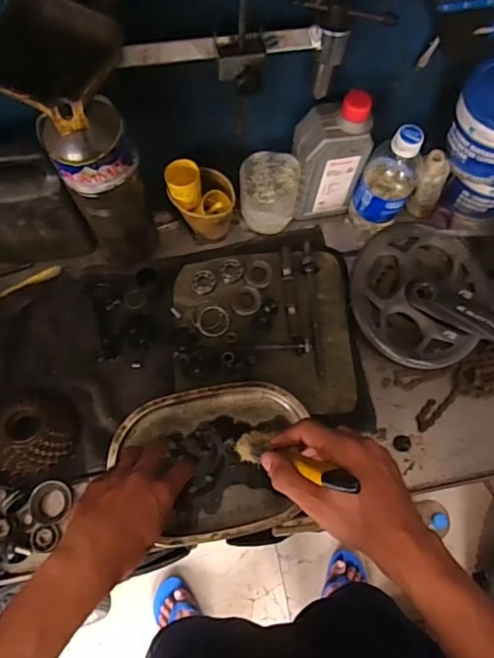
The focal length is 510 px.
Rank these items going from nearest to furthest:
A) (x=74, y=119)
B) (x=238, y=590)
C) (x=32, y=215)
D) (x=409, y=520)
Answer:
(x=74, y=119), (x=409, y=520), (x=32, y=215), (x=238, y=590)

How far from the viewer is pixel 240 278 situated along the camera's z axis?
64.1cm

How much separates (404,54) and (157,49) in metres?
0.262

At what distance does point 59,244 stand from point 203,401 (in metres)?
0.262

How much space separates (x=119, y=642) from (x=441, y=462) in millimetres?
1038

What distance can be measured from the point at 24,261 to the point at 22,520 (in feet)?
1.037

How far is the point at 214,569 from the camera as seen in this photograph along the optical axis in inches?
50.78

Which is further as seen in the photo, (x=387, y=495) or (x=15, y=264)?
(x=15, y=264)

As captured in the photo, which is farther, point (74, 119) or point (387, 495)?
point (387, 495)

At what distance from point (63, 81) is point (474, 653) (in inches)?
21.12

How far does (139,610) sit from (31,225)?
106.1cm

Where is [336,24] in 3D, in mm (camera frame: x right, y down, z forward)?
(81, -278, 463)

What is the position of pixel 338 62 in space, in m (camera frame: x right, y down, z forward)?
(0.090, -0.264, 0.503)

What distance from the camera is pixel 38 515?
542 mm

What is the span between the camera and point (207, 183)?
2.002 ft

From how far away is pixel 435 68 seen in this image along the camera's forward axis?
0.583 metres

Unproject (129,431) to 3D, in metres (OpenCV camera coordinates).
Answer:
(-0.130, 0.113, 0.561)

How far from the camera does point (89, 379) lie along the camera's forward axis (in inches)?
23.61

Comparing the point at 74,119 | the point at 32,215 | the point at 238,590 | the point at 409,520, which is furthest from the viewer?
the point at 238,590

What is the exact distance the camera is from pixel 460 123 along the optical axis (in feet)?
1.867

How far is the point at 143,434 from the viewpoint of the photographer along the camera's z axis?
0.563 meters

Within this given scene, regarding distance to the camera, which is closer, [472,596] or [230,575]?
[472,596]

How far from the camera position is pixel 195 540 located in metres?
0.514
